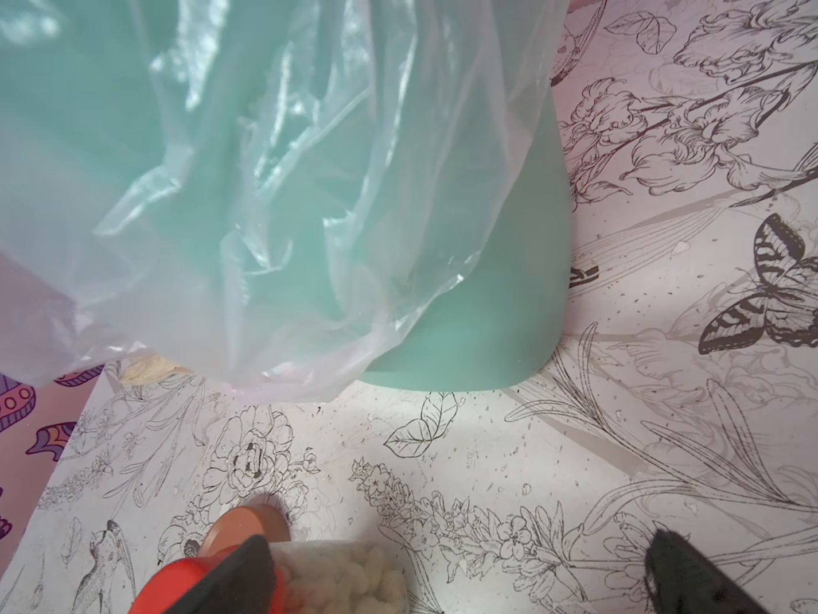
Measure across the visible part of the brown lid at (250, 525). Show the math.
Actual size: about 6.6 cm
Edges: (207, 534), (285, 519)
Size in the image = sqrt((285 - 207)^2 + (534 - 519)^2) = 79 px
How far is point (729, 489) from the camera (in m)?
0.194
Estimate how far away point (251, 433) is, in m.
0.361
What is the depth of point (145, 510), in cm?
38.7
